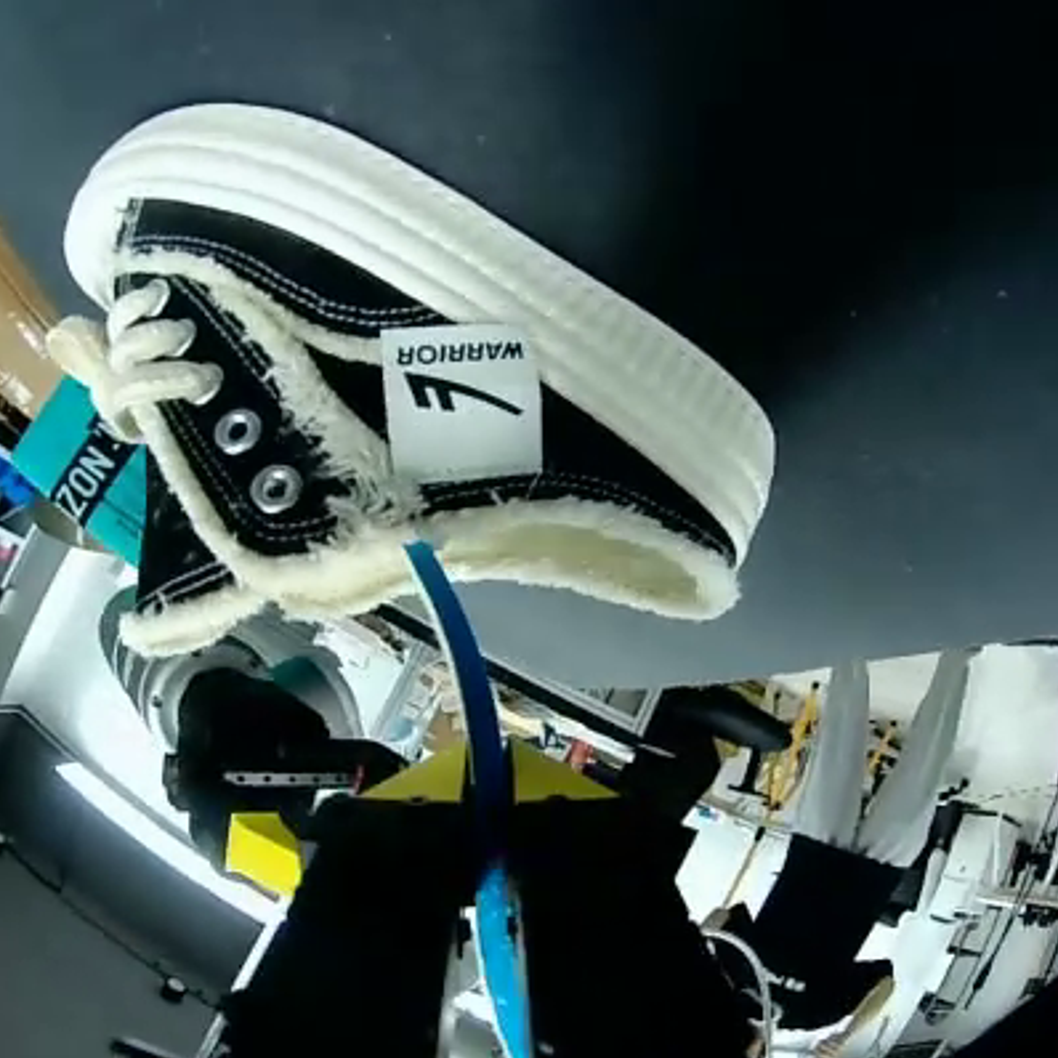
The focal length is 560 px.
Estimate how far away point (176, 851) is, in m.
2.777
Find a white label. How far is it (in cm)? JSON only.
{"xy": [463, 418], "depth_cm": 12.0}
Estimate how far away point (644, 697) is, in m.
1.443
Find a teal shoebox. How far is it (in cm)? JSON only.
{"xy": [67, 458], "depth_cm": 42.7}
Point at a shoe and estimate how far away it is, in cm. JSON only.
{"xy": [259, 248], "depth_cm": 11.9}
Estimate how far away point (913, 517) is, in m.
0.137
